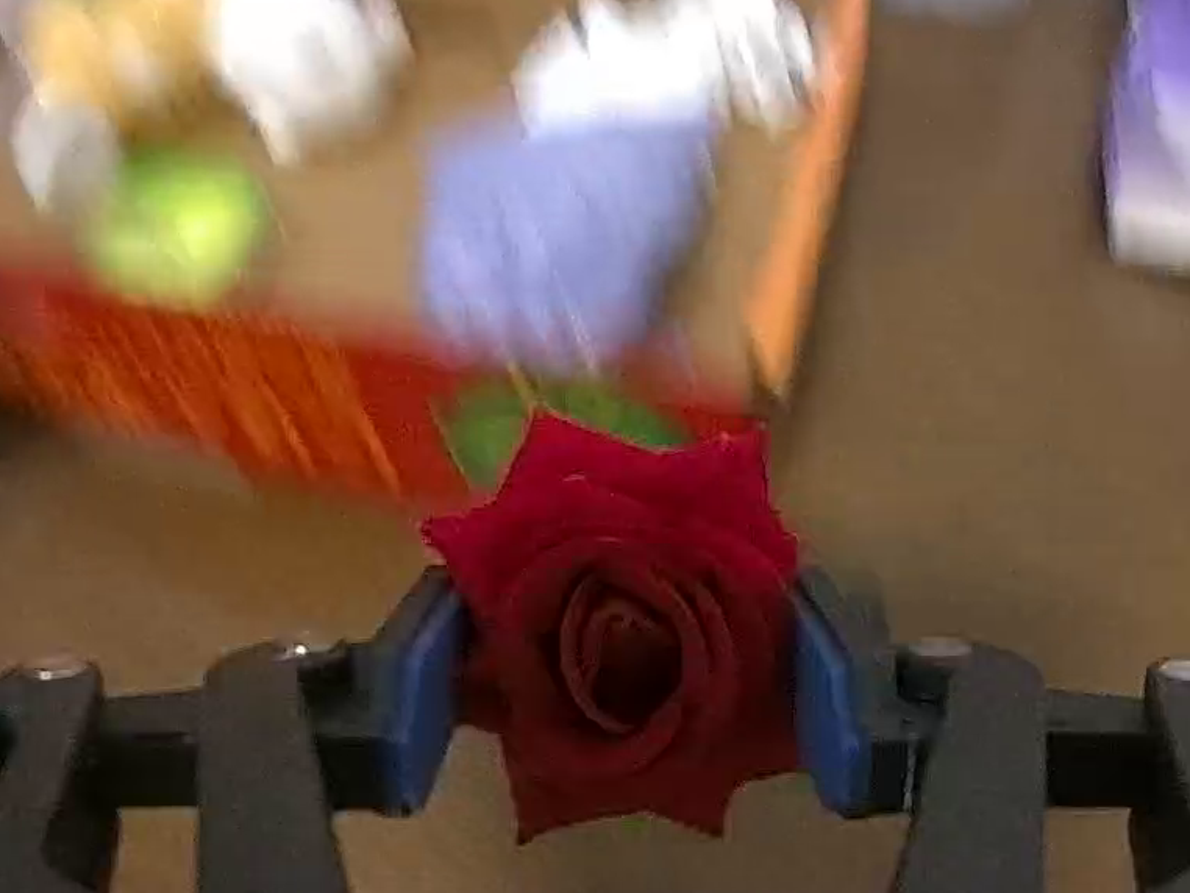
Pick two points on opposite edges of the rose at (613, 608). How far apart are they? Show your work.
Actual size ≈ 4.6 cm
Opposite edges: (609, 437), (618, 813)
Size in the image = √((618 − 609)² + (813 − 437)²) = 376 px
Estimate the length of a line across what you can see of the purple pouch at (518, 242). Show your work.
Actual size ≈ 7.1 cm
Opposite edges: (422, 241), (688, 245)
Size in the image = √((688 − 422)² + (245 − 241)²) = 266 px
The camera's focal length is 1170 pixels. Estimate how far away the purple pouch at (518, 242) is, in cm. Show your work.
Depth = focal length × actual size / size in the image = 1170 × 7.1 / 266 = 31.2 cm
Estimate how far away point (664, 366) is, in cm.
22.6
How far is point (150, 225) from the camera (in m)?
0.34
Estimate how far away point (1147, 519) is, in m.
0.28
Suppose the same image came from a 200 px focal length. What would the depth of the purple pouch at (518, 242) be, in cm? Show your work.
Depth = focal length × actual size / size in the image = 200 × 7.1 / 266 = 5.3 cm
